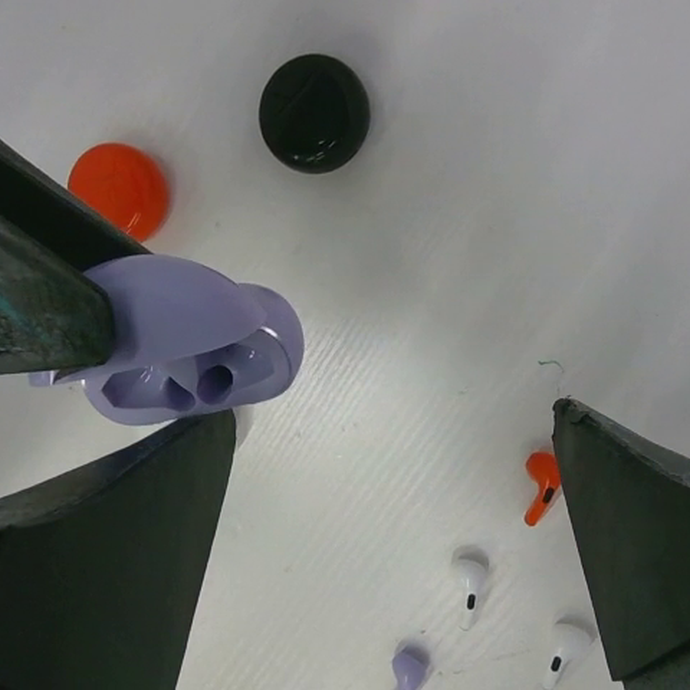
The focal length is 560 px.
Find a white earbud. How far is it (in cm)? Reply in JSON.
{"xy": [472, 568], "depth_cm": 24.4}
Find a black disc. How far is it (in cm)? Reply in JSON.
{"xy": [315, 111], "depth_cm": 23.3}
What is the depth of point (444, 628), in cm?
25.4
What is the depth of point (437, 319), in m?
0.24
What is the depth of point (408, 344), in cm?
24.9
